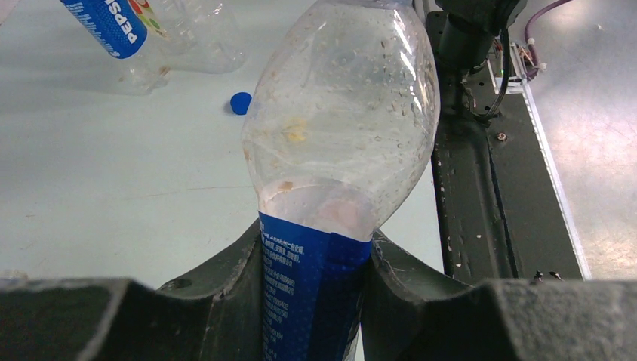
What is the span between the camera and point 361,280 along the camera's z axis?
4.00 inches

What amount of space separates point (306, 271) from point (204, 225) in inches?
11.24

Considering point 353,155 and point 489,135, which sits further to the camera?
point 489,135

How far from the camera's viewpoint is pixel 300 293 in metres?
0.100

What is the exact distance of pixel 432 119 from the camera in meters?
0.094

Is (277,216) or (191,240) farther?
(191,240)

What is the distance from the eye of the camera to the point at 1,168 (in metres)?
0.414

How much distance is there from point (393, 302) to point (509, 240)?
1.031 ft

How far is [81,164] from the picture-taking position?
408 millimetres

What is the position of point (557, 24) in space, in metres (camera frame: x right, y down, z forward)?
(0.349, -0.228, 0.467)

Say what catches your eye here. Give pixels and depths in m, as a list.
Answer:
- small loose blue cap [240,103]: 0.425 m

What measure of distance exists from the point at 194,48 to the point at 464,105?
37.9 cm

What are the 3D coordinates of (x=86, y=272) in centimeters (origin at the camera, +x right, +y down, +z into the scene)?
(-24.3, 9.6, 33.9)

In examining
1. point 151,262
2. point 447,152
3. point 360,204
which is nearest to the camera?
point 360,204

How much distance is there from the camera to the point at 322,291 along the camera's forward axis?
98 millimetres

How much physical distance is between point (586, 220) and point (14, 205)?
63.8 cm

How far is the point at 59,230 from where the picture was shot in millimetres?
365

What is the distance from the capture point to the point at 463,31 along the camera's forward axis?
0.370m
